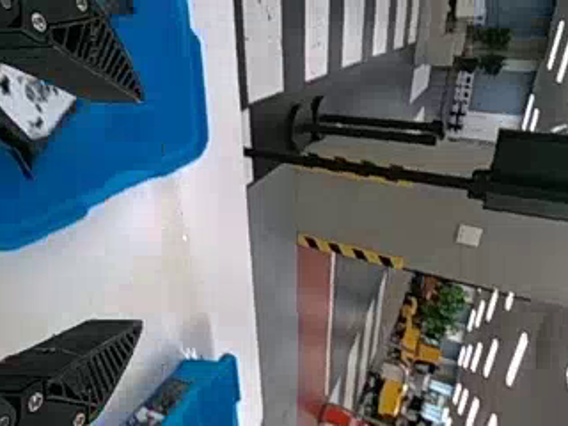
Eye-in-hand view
Compare the depth of pixel (x=300, y=352) and pixel (x=428, y=359). Which is farther? Return JSON. -> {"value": "pixel (x=428, y=359)"}
Okay, pixel (x=481, y=86) versus pixel (x=362, y=251): which one's closer to the camera? Return JSON. -> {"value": "pixel (x=362, y=251)"}
What's the camera's distance to pixel (x=444, y=327)? [meters] Return JSON. -> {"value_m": 10.42}
